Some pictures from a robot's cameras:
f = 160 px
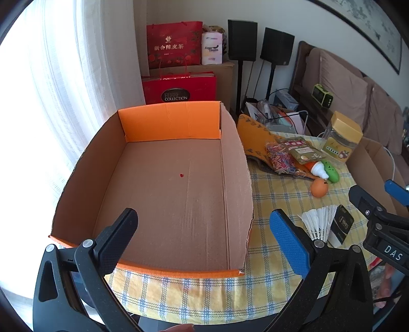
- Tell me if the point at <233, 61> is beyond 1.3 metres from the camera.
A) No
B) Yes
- A) No
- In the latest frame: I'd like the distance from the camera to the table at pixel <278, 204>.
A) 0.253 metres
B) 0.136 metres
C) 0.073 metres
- A) 0.253 metres
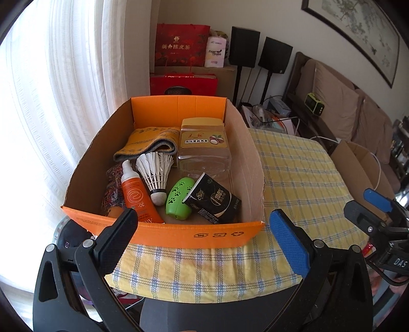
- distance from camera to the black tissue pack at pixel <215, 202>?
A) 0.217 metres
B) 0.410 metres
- A) 0.217 metres
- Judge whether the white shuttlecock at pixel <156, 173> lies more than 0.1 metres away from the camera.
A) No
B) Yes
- B) Yes
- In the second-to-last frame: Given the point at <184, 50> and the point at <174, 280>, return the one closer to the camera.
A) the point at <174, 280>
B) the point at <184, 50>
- A) the point at <174, 280>
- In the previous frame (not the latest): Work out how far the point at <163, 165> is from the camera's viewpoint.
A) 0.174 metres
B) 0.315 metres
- B) 0.315 metres
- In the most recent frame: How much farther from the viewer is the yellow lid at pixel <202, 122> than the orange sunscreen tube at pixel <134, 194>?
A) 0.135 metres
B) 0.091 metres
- B) 0.091 metres
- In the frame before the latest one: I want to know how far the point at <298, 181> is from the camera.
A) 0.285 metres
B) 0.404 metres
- A) 0.285 metres
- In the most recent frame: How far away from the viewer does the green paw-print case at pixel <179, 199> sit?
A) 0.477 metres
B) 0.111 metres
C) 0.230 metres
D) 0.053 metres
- C) 0.230 metres
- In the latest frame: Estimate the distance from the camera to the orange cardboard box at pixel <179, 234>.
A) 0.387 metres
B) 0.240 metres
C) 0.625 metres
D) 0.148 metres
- D) 0.148 metres
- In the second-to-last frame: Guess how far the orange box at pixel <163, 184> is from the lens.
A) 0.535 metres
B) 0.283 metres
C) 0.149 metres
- B) 0.283 metres
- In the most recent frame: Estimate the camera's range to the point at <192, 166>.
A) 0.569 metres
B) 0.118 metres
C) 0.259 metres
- C) 0.259 metres
